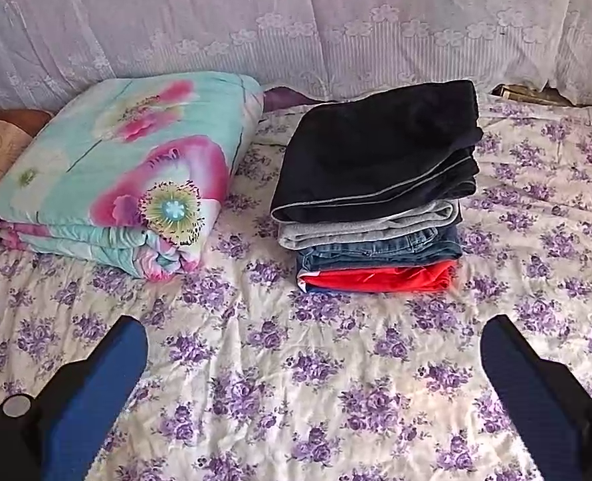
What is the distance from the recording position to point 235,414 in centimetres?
43.6

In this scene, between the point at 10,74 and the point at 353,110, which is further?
the point at 10,74

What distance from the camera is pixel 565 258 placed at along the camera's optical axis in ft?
1.823

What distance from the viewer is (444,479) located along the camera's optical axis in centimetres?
36.3

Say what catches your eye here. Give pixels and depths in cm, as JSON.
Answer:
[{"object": "floral bedsheet", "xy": [316, 468], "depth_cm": 39.1}]

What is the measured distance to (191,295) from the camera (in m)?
0.541

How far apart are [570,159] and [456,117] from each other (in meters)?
0.367

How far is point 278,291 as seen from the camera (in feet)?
1.815

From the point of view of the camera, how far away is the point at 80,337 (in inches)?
19.49

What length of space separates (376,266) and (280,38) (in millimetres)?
466

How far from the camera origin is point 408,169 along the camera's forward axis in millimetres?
441

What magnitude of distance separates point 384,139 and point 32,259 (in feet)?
1.917

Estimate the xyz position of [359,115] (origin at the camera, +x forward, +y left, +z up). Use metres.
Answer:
(0.520, -0.084, 0.165)

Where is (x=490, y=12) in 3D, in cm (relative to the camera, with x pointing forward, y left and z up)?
(55.7, -32.9, 38.2)

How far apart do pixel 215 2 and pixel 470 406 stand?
2.489ft

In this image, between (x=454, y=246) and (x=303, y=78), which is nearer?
(x=454, y=246)

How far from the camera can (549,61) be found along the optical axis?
592mm

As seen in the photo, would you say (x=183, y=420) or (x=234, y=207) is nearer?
(x=183, y=420)
